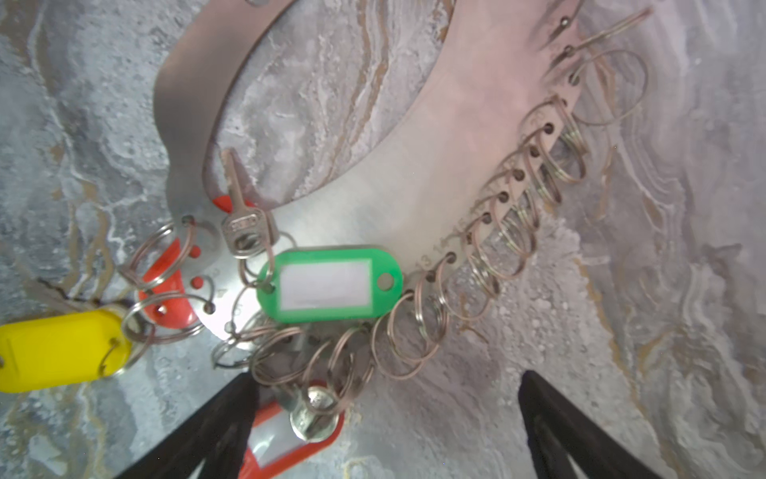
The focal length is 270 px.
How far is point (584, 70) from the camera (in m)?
0.102
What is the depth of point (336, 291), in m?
0.093
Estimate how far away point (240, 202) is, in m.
0.095
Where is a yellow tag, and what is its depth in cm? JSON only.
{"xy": [68, 343], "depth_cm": 8.8}
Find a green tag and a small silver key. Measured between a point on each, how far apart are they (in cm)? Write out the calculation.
Green tag: pixel (331, 285), depth ~ 9.3 cm
Small silver key: pixel (245, 223), depth ~ 9.5 cm
Offset across the image ~ 3.7 cm
Depth offset = 9.5 - 9.3 = 0.2 cm
Total distance = sqrt(offset across the image**2 + depth offset**2) = sqrt(3.7**2 + 0.2**2) = 3.7 cm
